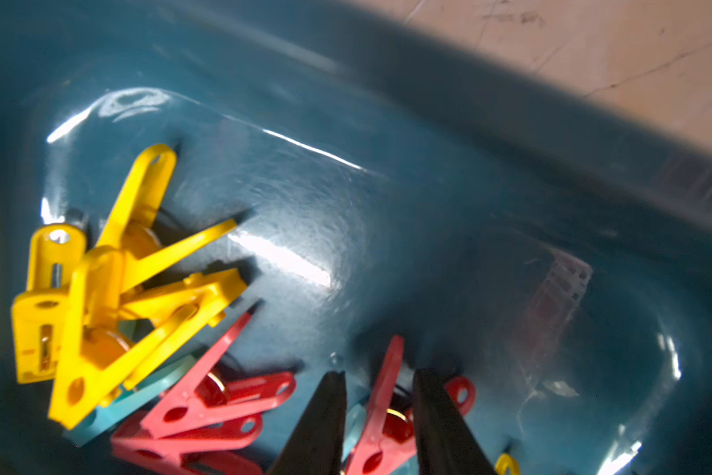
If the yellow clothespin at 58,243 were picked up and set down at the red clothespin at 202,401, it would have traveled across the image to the right.
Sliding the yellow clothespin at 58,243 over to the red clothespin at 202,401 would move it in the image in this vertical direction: down.
